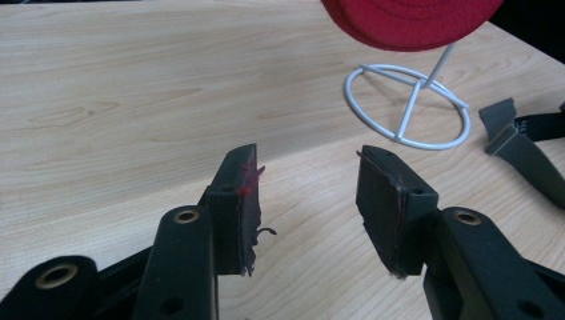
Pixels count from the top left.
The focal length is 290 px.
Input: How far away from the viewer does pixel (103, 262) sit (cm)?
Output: About 16.2 centimetres
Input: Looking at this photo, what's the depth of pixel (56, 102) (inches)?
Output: About 9.2 inches
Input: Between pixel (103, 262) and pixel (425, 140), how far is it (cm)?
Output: About 27.8 centimetres
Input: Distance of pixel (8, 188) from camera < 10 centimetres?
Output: Nope
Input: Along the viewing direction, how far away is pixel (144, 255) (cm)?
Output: About 6.9 centimetres
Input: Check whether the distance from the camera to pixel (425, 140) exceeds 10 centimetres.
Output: Yep
